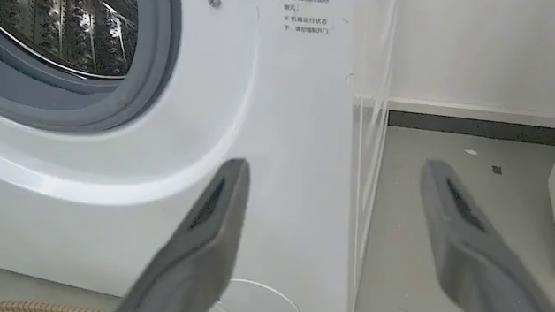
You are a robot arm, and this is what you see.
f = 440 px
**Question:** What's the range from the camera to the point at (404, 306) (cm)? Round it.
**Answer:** 62 cm, roughly.

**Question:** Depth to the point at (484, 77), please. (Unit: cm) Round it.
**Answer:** 80 cm from the camera.

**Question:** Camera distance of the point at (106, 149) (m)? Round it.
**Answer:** It's 0.47 m away.

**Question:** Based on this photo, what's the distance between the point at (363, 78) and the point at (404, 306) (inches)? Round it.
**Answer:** Roughly 16 in in a straight line.

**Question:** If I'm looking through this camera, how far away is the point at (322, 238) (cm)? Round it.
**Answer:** 42 cm.

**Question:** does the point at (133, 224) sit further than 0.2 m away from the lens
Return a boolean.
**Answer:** true

